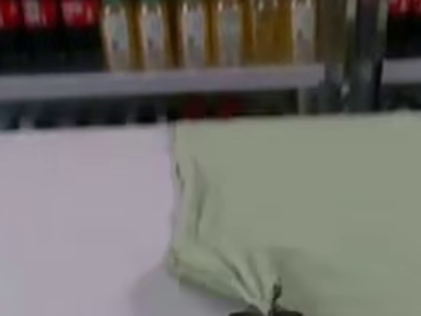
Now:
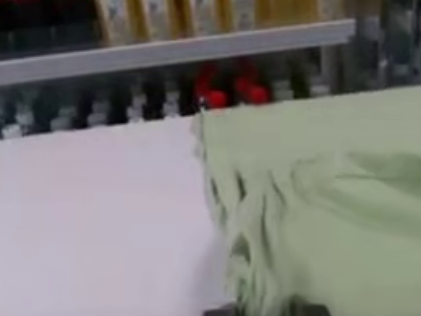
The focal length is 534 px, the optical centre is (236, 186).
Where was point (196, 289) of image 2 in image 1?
[170, 228]
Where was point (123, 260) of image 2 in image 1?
[120, 210]
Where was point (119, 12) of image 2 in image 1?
[121, 44]
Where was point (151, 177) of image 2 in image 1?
[143, 163]
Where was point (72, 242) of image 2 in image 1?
[83, 198]
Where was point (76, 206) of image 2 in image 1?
[87, 177]
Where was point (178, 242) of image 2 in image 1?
[160, 202]
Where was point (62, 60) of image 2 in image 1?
[67, 81]
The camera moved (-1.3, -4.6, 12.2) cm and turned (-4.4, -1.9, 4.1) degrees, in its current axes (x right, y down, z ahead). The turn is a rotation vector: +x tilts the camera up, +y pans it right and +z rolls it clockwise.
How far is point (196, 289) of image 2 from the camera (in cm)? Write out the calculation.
Match in image 1: (170, 228)
Lens distortion: small
Corrected for the turn = (170, 228) rotated by (4.4, 1.9, -4.1) degrees = (190, 191)
Parallax in y = 191 - 289 = -98 px
Pixels from centre = 191 - 186 = 5 px
Depth = (focal length * move down - pixels from centre * move ahead) / parallax = (534 * (-4.6) - 5 * 12.2) / (-98) = (-2456.4 - 61) / (-98) = -2517.4 / (-98) = 25.7 cm
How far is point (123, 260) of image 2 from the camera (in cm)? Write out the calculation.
Match in image 1: (120, 210)
Lens distortion: small
Corrected for the turn = (120, 210) rotated by (4.4, 1.9, -4.1) degrees = (139, 177)
Parallax in y = 177 - 260 = -83 px
Pixels from centre = 177 - 186 = -9 px
Depth = (focal length * move down - pixels from centre * move ahead) / parallax = (534 * (-4.6) - (-9) * 12.2) / (-83) = (-2456.4 - (-109.8)) / (-83) = -2346.6 / (-83) = 28.3 cm
